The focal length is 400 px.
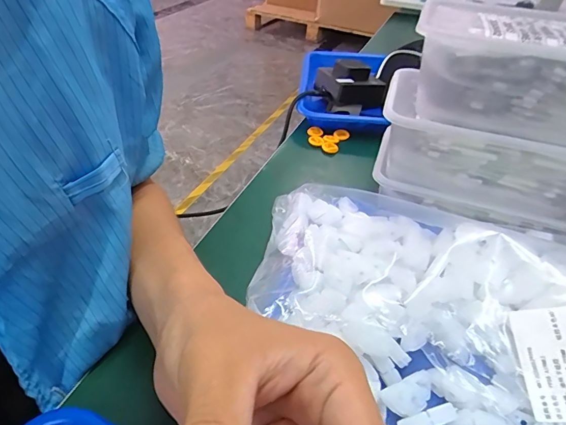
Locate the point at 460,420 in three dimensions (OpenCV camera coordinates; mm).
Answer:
(103, 121, 242)

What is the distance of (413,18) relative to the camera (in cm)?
93.0

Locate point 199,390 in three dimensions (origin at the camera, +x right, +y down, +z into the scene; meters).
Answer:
(-0.026, 0.055, 0.122)

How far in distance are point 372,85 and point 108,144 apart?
1.418 ft

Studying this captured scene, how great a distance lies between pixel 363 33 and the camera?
2.288 m

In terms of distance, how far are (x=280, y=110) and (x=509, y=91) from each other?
1802 mm

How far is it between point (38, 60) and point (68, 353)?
17.4 cm

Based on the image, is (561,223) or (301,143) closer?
(561,223)

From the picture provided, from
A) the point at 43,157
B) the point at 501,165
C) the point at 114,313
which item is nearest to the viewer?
the point at 43,157

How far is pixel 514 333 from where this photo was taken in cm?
25.0

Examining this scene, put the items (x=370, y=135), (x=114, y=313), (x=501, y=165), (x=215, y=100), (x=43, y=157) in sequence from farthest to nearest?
(x=215, y=100)
(x=370, y=135)
(x=501, y=165)
(x=114, y=313)
(x=43, y=157)

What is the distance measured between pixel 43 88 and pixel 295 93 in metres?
1.958

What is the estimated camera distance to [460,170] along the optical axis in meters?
0.319

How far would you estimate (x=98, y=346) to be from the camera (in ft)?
0.832

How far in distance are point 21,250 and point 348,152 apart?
381 mm

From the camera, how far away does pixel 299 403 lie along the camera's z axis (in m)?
0.145

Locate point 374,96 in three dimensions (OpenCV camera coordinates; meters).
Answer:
(0.125, -0.161, 0.565)

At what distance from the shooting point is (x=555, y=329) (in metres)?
0.238

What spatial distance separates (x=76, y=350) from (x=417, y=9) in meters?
0.964

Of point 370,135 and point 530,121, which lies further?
point 370,135

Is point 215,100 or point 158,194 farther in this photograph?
point 215,100

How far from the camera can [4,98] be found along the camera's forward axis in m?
0.181

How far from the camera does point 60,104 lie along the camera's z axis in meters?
0.197
